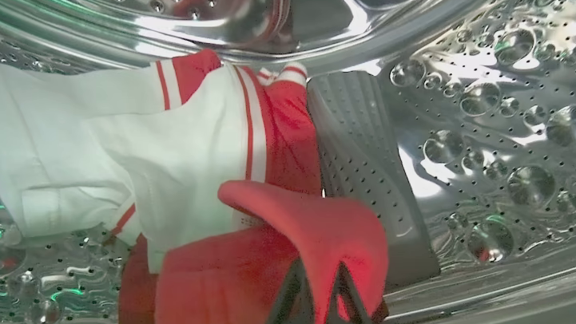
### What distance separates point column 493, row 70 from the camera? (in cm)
around 25.9cm

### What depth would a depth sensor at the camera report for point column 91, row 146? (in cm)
around 23.6cm

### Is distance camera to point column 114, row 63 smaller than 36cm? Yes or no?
yes

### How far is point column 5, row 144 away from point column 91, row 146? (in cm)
around 4.2cm

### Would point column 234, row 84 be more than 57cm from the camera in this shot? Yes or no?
no

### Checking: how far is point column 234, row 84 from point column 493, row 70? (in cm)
around 17.2cm

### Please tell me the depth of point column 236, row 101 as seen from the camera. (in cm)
around 25.1cm

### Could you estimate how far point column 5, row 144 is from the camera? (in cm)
around 22.6cm

